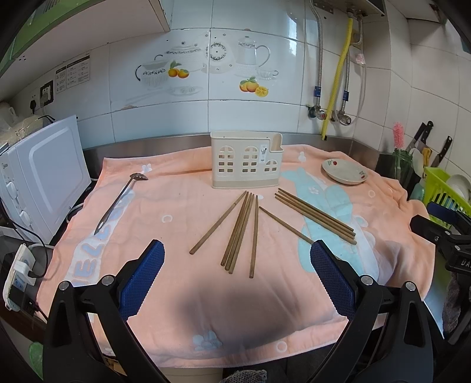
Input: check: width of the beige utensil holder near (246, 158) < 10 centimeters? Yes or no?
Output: no
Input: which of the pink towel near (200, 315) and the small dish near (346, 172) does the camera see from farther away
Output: small dish
